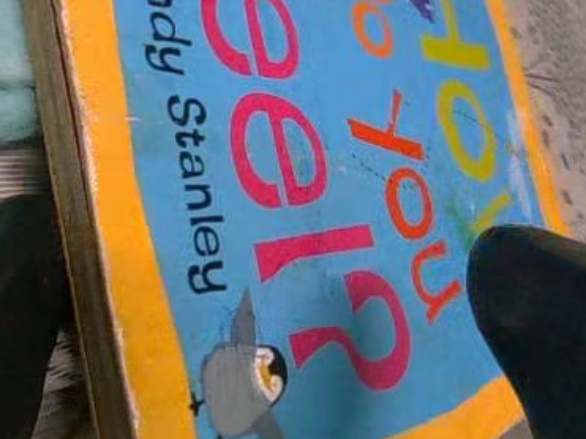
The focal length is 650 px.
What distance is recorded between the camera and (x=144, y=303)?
8.4cm

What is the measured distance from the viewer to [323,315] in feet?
0.383

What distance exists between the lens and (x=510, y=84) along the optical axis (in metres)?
0.216

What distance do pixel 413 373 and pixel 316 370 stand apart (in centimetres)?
3.1

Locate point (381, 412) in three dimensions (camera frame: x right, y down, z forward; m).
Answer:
(0.016, 0.036, 0.124)

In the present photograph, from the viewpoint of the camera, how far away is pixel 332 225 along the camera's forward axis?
0.408ft

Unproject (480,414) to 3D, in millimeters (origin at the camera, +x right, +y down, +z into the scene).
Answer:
(42, 44, 152)

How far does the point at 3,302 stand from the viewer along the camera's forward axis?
0.234 feet

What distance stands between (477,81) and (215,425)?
0.144 m

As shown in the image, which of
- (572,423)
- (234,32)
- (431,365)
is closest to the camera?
(572,423)

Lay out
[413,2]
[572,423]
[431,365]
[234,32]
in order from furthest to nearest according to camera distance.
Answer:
[413,2] → [431,365] → [234,32] → [572,423]

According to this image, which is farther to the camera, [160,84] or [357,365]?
[357,365]

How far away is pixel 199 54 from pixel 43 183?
3.4 centimetres

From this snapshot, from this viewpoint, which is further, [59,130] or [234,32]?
[234,32]

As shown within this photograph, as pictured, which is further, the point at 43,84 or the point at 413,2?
the point at 413,2

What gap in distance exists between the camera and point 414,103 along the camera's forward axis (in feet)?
0.530

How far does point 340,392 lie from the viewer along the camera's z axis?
0.116 metres

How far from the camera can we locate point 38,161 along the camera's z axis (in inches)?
4.04

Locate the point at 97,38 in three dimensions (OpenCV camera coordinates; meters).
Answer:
(-0.028, -0.026, 0.089)

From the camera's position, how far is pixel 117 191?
0.282ft

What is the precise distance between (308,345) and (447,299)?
0.053 meters

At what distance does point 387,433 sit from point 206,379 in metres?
0.049

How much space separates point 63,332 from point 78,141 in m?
0.030
